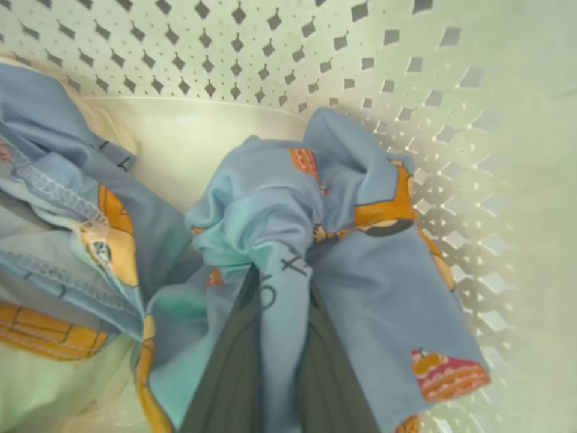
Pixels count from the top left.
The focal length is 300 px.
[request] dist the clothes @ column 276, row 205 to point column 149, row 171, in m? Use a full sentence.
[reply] The distance of the clothes @ column 276, row 205 from point column 149, row 171 is about 0.095 meters.
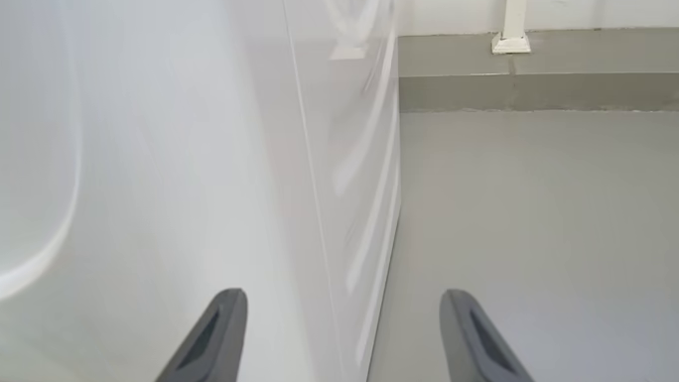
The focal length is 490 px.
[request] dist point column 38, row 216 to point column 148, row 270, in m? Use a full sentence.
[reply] The distance of point column 38, row 216 from point column 148, row 270 is about 0.074 meters.
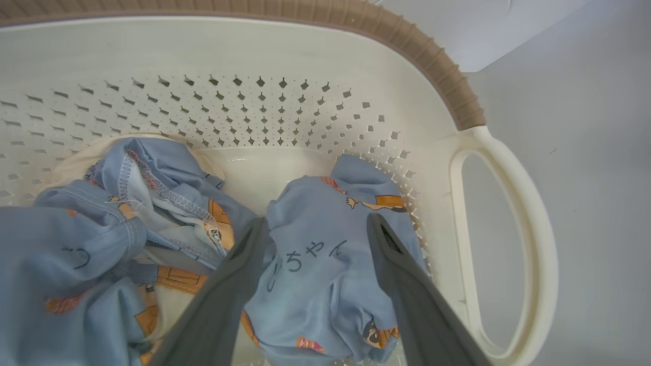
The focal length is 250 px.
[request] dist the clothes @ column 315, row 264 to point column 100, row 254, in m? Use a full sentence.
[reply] The distance of the clothes @ column 315, row 264 from point column 100, row 254 is about 0.119 meters.
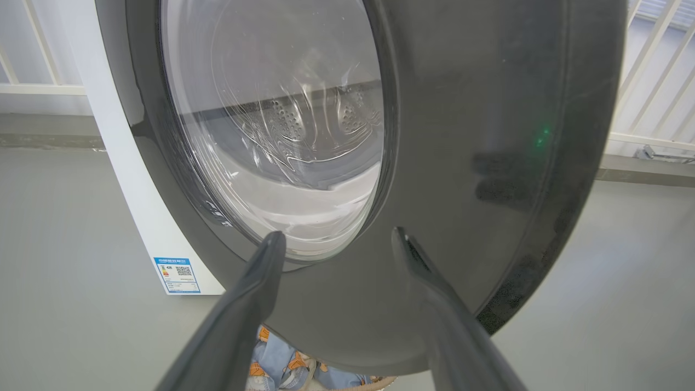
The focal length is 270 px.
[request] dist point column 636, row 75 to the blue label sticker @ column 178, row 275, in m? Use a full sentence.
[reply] The distance of point column 636, row 75 from the blue label sticker @ column 178, row 275 is about 1.934 meters.
